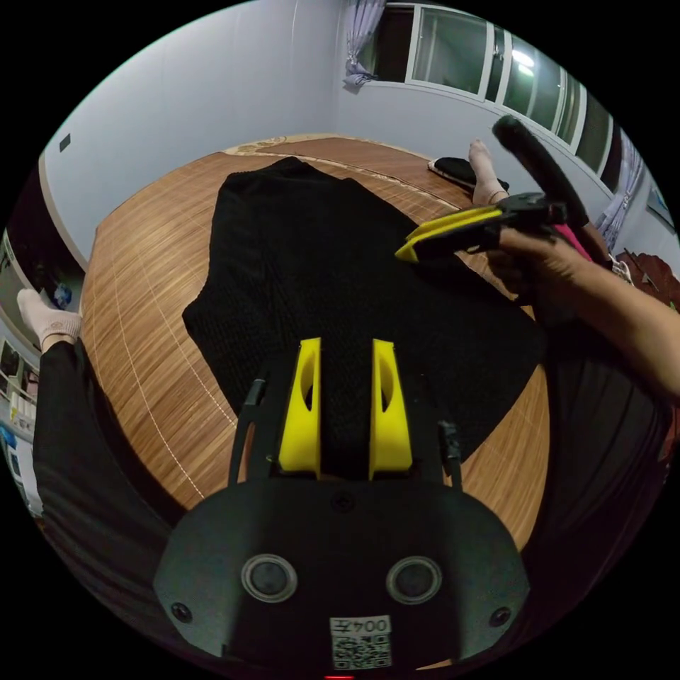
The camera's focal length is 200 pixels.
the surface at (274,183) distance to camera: 34.9 centimeters.
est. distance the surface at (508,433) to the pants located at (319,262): 33.6 centimeters.
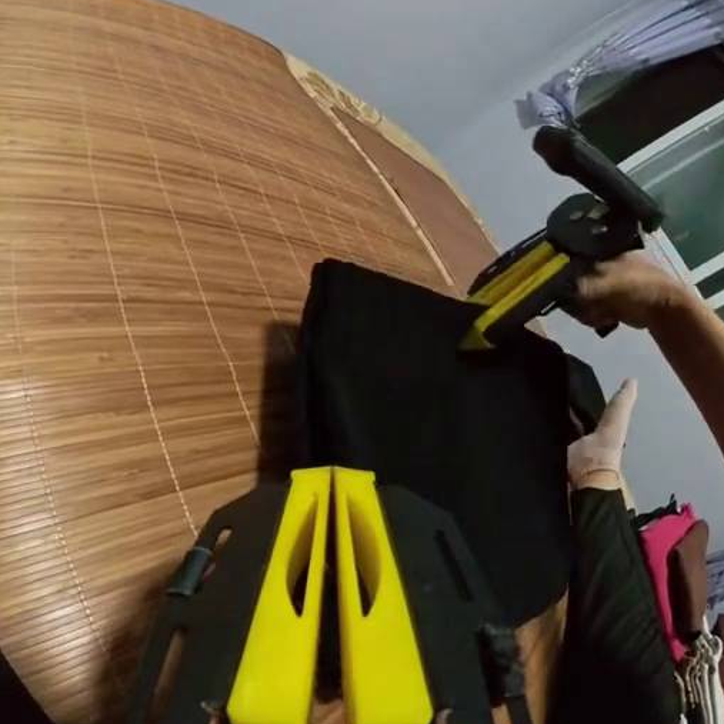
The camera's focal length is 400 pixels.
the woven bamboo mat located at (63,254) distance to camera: 25.9 centimeters.
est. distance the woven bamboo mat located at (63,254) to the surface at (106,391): 12.6 centimeters.
